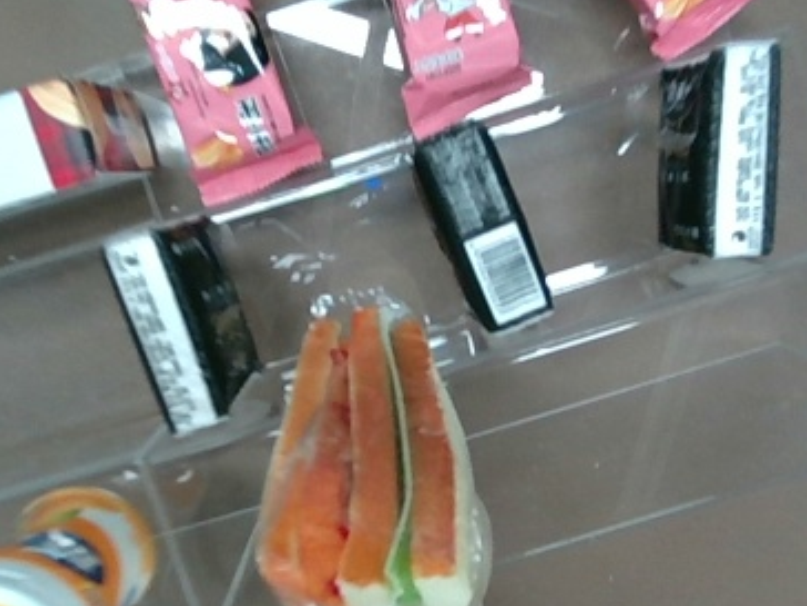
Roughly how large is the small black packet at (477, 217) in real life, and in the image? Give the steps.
Physical size ≈ 7.1 cm
Edge pixels: (444, 134), (519, 322)
Apparent size = √((519 - 444)² + (322 - 134)²) = 202 px
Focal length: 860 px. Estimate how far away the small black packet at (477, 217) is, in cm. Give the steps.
Depth = focal length × physical size / apparent size = 860 × 7.1 / 202 = 30.2 cm
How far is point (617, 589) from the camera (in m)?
0.473
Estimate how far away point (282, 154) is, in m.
0.383
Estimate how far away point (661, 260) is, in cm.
35.6
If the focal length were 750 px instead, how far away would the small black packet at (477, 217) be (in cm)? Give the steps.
Depth = focal length × physical size / apparent size = 750 × 7.1 / 202 = 26.4 cm
